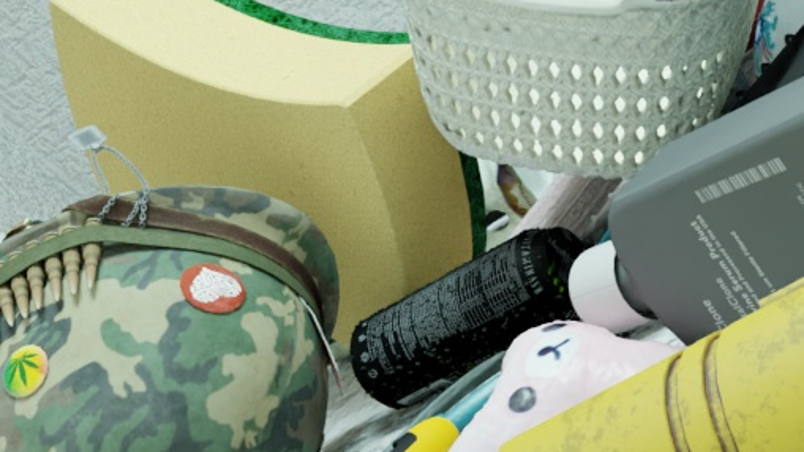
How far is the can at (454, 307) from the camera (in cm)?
73.9
